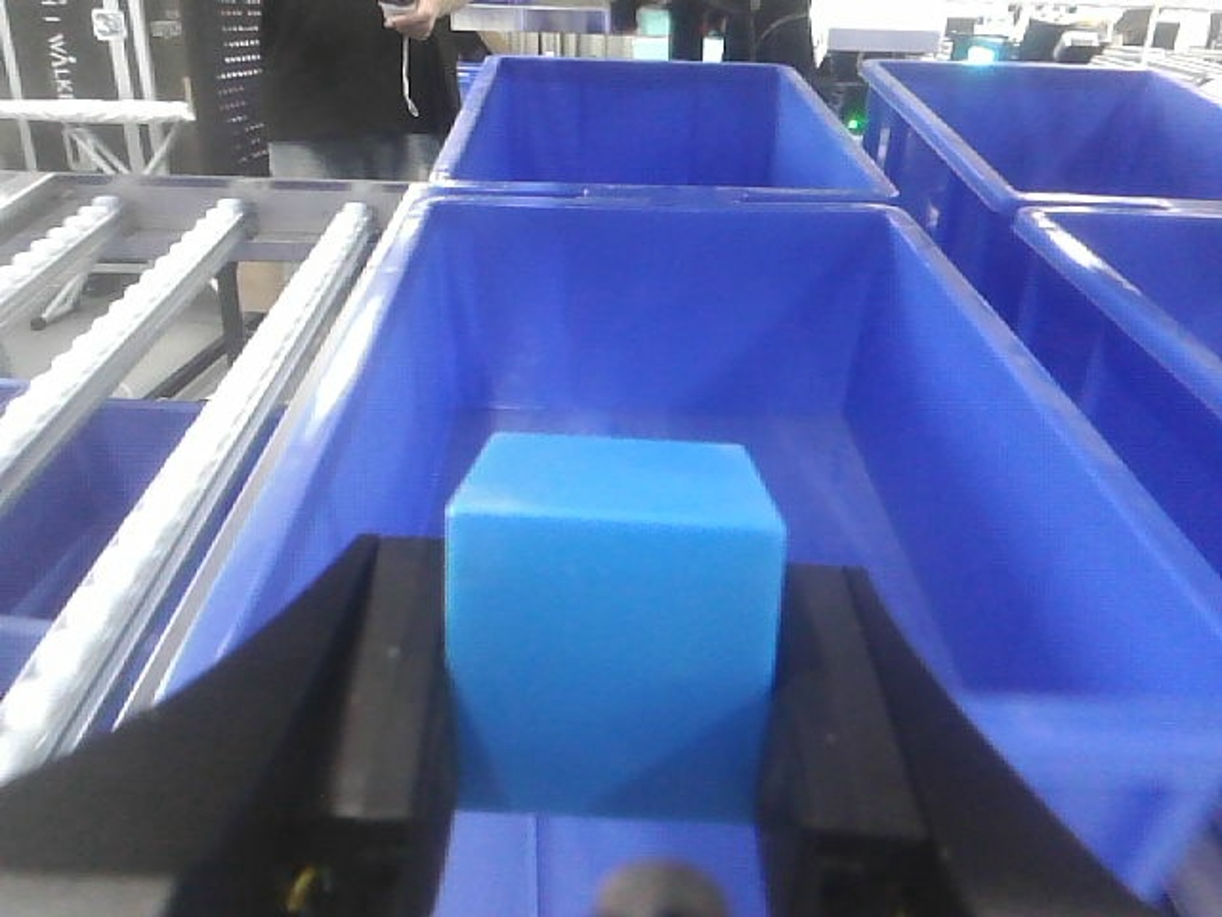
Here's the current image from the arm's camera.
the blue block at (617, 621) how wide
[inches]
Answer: Around 1.3 inches, I'd say.
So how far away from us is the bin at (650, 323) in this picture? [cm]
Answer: I'd say 69.1 centimetres.
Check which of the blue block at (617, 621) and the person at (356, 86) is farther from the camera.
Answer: The person is the farther one.
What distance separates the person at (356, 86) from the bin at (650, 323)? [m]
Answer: The distance is about 1.298 metres.
